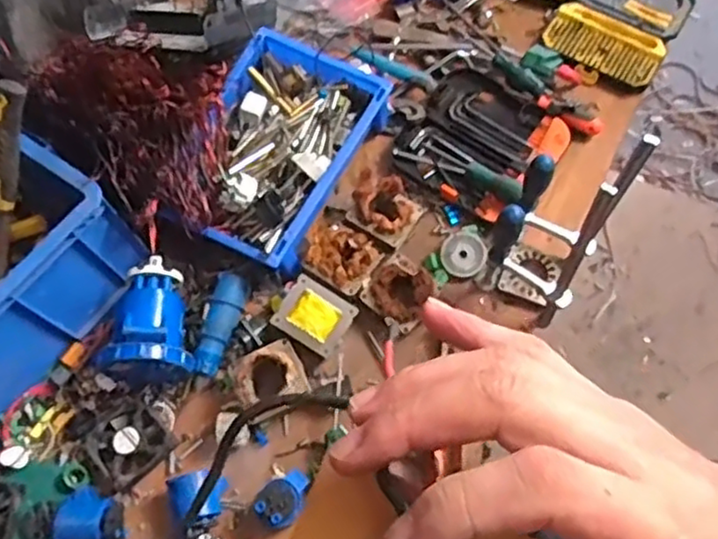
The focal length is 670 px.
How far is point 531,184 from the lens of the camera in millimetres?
776

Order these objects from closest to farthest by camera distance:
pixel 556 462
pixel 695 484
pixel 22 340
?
1. pixel 556 462
2. pixel 695 484
3. pixel 22 340

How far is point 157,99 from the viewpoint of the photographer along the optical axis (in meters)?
0.840

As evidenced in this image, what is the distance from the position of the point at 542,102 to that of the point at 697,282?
908 mm

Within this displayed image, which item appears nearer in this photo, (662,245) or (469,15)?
(469,15)

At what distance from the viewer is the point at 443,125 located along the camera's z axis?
0.989 m

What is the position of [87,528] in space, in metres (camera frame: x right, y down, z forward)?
(-0.295, 0.284, 0.783)

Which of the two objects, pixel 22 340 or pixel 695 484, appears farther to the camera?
pixel 22 340

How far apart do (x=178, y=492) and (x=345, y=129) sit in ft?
1.658

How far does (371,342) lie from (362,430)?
0.685m

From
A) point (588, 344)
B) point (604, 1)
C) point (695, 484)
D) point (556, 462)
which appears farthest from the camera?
point (588, 344)

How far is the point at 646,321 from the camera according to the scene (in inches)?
62.19

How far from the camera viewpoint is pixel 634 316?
1582 millimetres

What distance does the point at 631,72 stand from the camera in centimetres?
101.6

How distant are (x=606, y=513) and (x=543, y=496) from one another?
17 millimetres

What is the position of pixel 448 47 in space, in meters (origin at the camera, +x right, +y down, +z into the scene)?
(0.144, -0.353, 1.040)

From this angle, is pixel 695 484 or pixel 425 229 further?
pixel 425 229

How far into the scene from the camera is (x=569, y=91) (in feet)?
3.335

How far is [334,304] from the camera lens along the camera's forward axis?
849mm

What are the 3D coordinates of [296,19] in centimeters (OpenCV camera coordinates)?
(-9.4, -39.4, 105.4)

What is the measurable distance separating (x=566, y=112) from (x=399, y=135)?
251 millimetres

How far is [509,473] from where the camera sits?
16.5 centimetres

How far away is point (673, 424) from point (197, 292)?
1.129 meters
